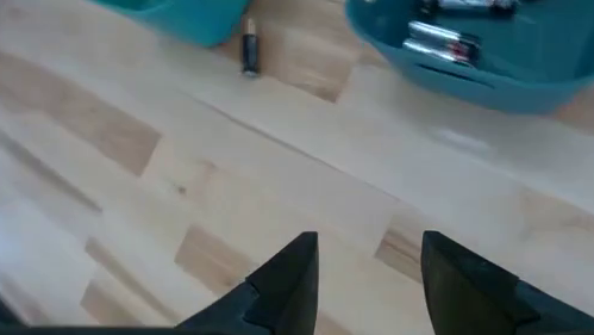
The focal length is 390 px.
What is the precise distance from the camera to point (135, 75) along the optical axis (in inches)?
15.94

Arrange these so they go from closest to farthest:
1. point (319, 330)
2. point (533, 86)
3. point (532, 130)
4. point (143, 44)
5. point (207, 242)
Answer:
point (533, 86) < point (532, 130) < point (319, 330) < point (207, 242) < point (143, 44)

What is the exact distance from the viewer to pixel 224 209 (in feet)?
1.072

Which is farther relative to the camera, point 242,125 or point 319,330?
point 242,125

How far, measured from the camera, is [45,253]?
0.412 m

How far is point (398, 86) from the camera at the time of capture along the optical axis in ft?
0.922

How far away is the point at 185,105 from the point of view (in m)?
0.369

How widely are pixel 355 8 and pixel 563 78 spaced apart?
0.138 metres

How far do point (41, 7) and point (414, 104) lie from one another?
1.553 feet

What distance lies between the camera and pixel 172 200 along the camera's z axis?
1.157ft

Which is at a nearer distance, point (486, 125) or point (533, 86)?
point (533, 86)

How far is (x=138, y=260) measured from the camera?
1.168 feet

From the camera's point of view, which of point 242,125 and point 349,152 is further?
point 242,125

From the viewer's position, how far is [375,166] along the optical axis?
0.907 feet

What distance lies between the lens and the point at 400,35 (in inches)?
10.67

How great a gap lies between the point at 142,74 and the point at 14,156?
0.194 meters

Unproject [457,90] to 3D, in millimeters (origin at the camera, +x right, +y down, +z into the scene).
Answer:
(98, -47, 230)

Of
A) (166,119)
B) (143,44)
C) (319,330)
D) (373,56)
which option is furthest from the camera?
(143,44)

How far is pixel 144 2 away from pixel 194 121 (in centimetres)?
14.1

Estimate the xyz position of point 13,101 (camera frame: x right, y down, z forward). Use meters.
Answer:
(-0.330, -0.076, 0.487)

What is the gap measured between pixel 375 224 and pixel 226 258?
126 millimetres

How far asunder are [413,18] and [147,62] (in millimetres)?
263

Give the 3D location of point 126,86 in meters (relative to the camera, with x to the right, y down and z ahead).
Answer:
(-0.169, -0.080, 0.408)
